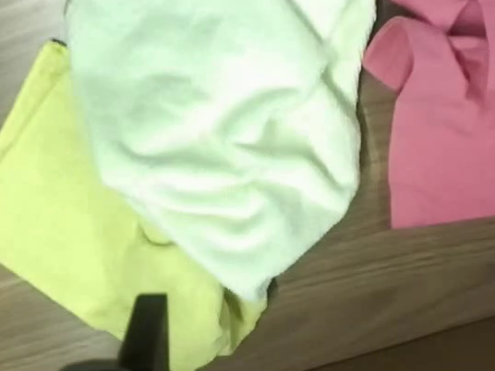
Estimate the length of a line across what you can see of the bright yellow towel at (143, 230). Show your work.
Physical size ≈ 21.4 cm
Opposite edges: (0, 134), (262, 310)
Apparent size = √((262 - 0)² + (310 - 134)²) = 316 px
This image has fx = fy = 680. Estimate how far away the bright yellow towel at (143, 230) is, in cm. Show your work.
Distance = focal length · physical size / apparent size = 680 · 21.4 / 316 = 46.1 cm
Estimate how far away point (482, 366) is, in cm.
42.4
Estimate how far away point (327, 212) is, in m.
0.409
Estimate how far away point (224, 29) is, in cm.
39.3
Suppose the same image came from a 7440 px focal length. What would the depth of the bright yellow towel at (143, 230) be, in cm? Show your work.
Distance = focal length · physical size / apparent size = 7440 · 21.4 / 316 = 503.8 cm
